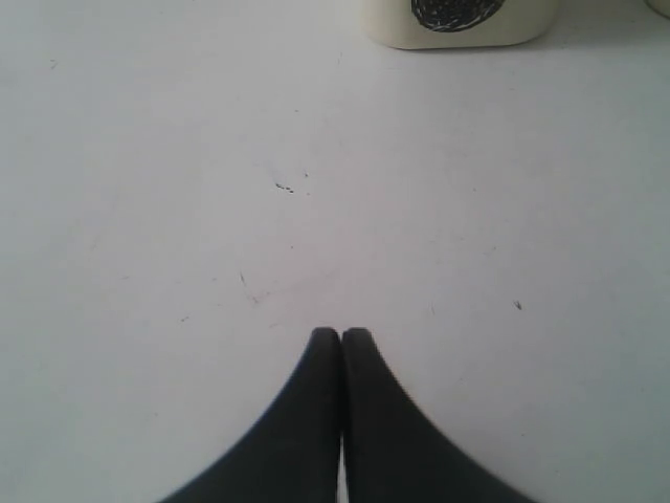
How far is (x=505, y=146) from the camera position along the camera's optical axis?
32.8 centimetres

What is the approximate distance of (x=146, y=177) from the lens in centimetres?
32.8

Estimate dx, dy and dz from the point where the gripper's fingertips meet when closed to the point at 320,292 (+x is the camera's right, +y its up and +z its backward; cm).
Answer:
(-0.8, 0.0, -13.8)

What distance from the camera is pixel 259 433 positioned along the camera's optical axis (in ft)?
0.25

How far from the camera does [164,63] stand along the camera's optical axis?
427 mm

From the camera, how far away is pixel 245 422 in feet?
0.71

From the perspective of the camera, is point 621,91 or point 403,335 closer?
point 403,335

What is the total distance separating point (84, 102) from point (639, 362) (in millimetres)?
393

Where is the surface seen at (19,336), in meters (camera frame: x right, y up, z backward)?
(-0.151, -0.052, -0.251)

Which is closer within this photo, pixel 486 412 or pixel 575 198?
pixel 486 412

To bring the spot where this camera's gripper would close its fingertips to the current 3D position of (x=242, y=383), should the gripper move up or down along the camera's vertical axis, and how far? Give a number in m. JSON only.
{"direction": "down", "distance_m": 0.036}

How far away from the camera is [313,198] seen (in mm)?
305

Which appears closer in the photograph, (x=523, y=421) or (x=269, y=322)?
(x=523, y=421)

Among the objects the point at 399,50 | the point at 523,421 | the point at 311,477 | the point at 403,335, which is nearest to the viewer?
the point at 311,477

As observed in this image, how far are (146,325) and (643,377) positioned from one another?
8.80 inches

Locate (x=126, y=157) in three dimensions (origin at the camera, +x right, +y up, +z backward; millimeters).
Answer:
(-137, 47, -343)

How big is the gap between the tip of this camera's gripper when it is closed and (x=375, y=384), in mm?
31

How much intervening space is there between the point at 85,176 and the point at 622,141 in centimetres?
33.9

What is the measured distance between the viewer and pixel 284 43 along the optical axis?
17.22 inches

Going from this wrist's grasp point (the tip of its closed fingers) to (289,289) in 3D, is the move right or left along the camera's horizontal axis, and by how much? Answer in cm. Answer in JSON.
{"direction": "left", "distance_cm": 2.4}

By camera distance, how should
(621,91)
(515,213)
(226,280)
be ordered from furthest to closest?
(621,91) > (515,213) > (226,280)

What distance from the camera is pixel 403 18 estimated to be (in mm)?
387

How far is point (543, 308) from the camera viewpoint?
244 mm

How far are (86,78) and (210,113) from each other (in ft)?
0.41

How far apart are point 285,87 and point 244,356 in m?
0.23

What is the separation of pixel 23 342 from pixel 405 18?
323 millimetres

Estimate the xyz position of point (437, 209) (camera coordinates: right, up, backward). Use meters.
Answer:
(0.059, 0.011, -0.293)
